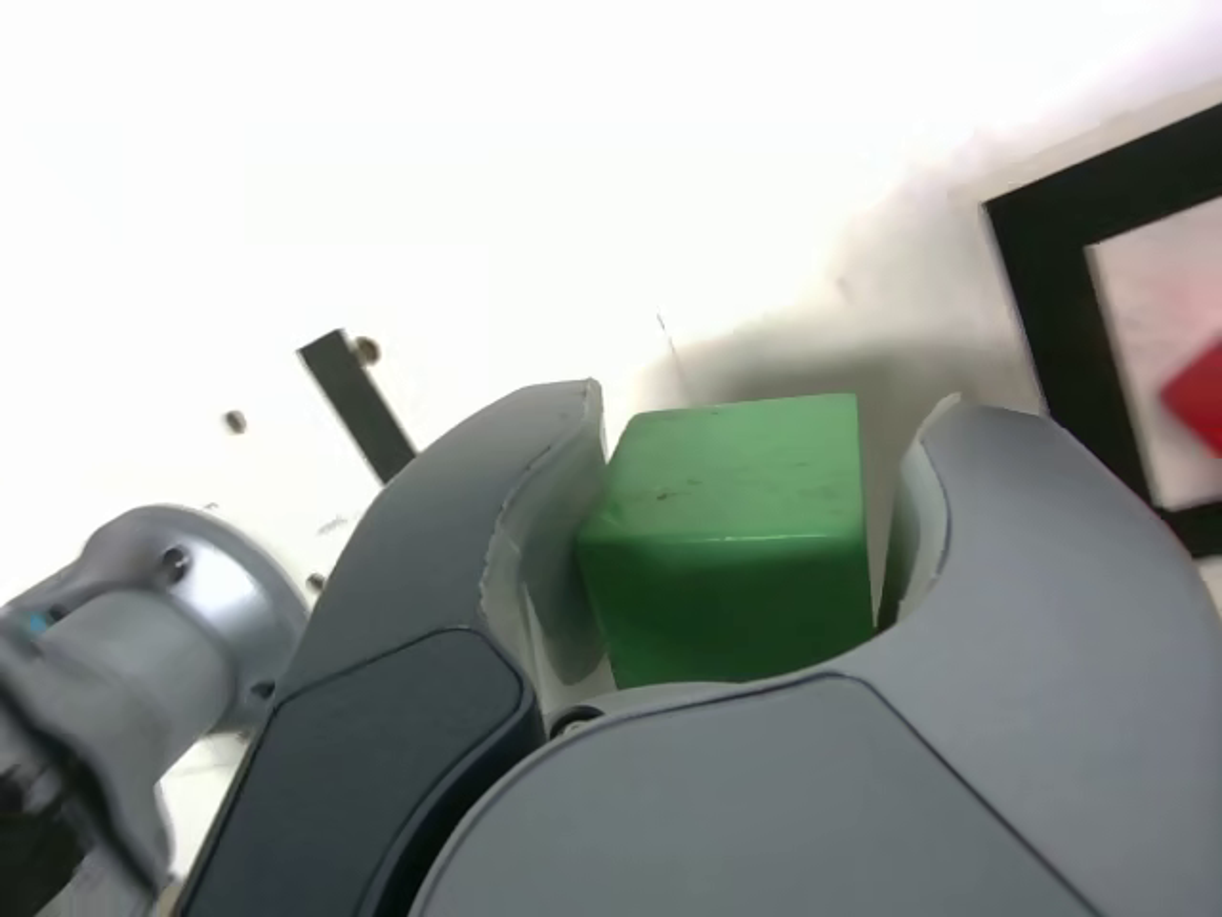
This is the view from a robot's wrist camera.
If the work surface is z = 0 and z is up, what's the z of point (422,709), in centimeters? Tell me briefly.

It's 14.6 cm up.

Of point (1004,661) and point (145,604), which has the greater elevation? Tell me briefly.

Point (1004,661) is higher.

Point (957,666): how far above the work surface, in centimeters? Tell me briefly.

Its height is 13.7 cm.

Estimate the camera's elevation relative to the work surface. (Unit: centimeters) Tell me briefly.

The camera is at 19.0 cm.

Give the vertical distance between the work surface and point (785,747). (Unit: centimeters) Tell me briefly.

It's 14.7 cm up.

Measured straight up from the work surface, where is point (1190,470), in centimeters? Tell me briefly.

It's 0.0 cm up.

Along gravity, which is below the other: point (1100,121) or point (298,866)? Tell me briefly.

It's point (1100,121).

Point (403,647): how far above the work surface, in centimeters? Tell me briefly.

It's 14.0 cm up.

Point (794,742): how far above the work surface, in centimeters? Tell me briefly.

Its height is 14.6 cm.

